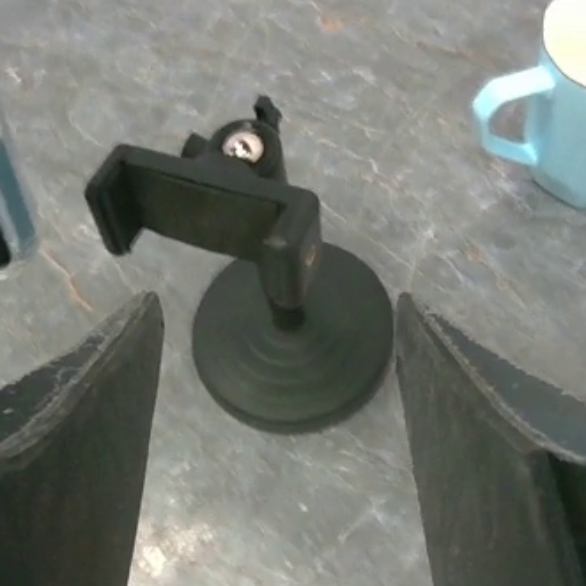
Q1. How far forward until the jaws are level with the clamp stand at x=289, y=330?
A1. 11.4 centimetres.

